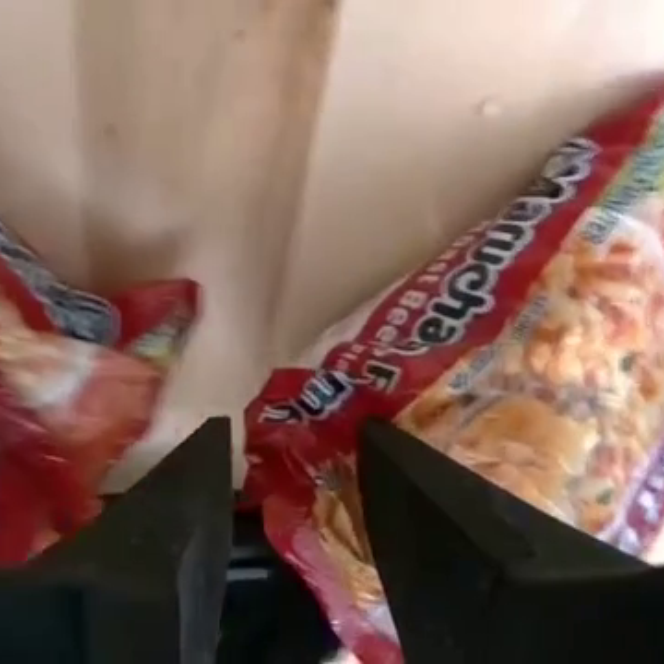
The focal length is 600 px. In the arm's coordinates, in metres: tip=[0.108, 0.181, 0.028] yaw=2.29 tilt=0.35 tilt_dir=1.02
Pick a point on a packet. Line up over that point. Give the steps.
Packet: pixel (517, 353)
Where the gripper would land: (306, 436)
Error right in the image ≈ 0.040 m
Error up in the image ≈ 0.010 m
Image right, in the arm's axes = (cos(yaw), sin(yaw)) = (cos(2.29), sin(2.29)) = (-0.659, 0.752)
Image up, in the arm's axes = (-sin(yaw), cos(yaw)) = (-0.752, -0.659)
Move = error right × image right + error up × image up = 0.040 × (-0.659, 0.752) + 0.010 × (-0.752, -0.659) = (-0.034, 0.023) m
Target = tip + move = (0.108, 0.181) + (-0.034, 0.023) = (0.074, 0.204) m
Length of the move = √((-0.034)² + 0.023²) = 0.041 m
Lined up before moving (within 0.02 m)? 0.041 ≥ 0.02, so no
